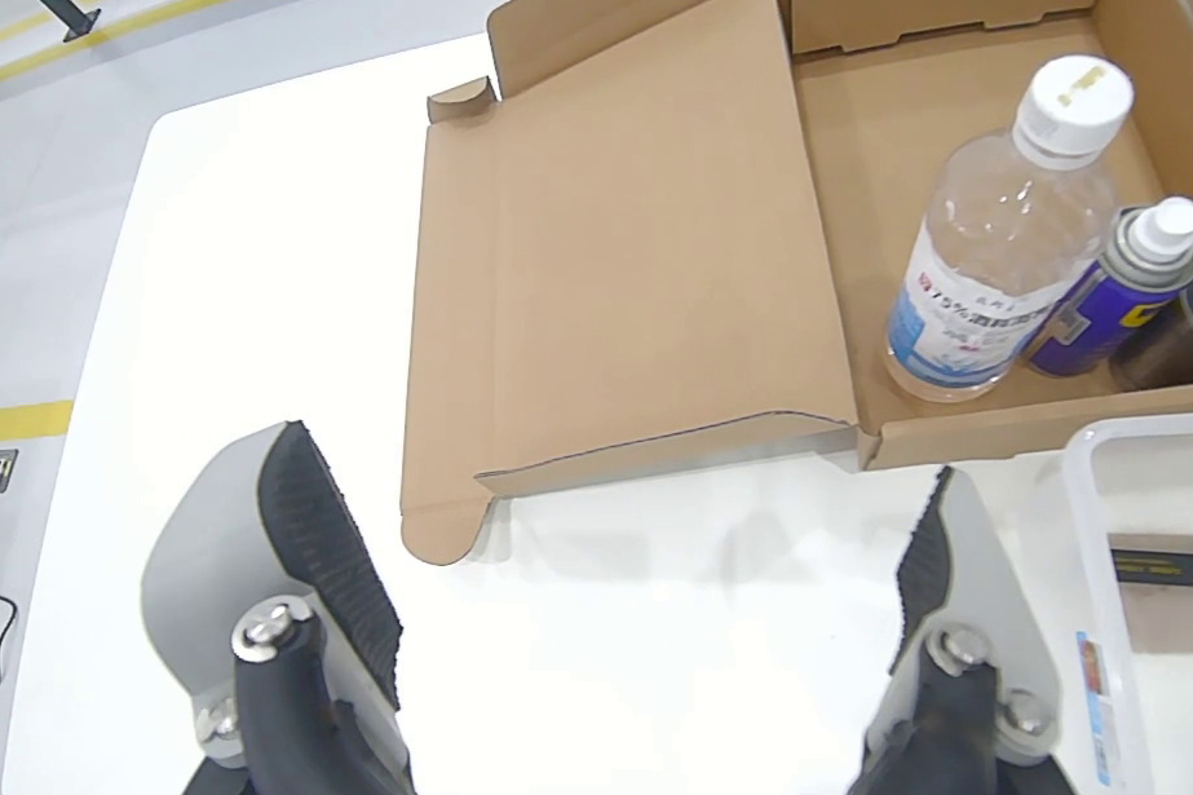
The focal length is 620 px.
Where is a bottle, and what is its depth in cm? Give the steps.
Pixel: (1024, 203)
Endpoints: (934, 195), (1089, 262)
Apparent span = √((1089 - 934)² + (262 - 195)²) = 169 px
Actual span ≈ 6.3 cm
Depth = focal length · actual span / apparent span = 620 · 6.3 / 169 = 23.1 cm
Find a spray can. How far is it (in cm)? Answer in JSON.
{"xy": [1150, 256], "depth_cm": 24.5}
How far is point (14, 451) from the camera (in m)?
1.44
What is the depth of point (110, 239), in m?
1.64
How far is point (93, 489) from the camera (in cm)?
44.6
